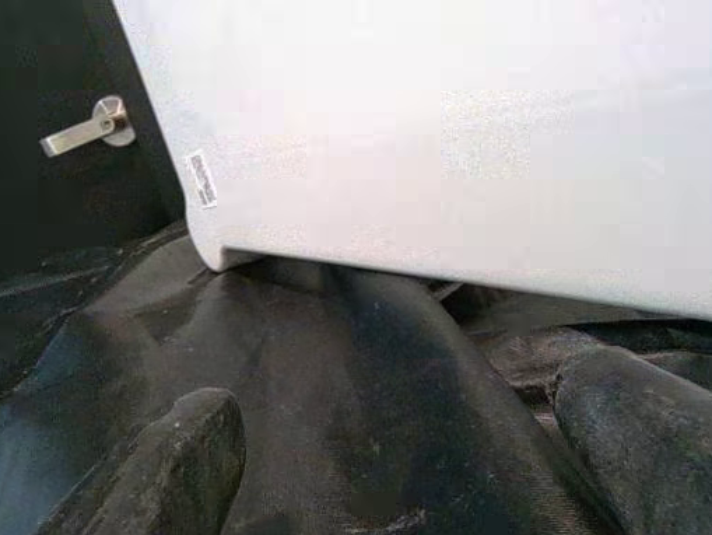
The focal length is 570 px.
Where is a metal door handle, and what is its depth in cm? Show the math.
Pixel: (86, 128)
Edges: (42, 148), (127, 117)
Span in pixels = √((127 − 42)² + (148 − 117)²) = 90 px
Physical span ≈ 11.5 cm
Depth = focal length × physical span ÷ span in pixels = 570 × 11.5 ÷ 90 = 72.8 cm
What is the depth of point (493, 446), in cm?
12.9
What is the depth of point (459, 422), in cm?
14.5
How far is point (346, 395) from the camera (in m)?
0.194
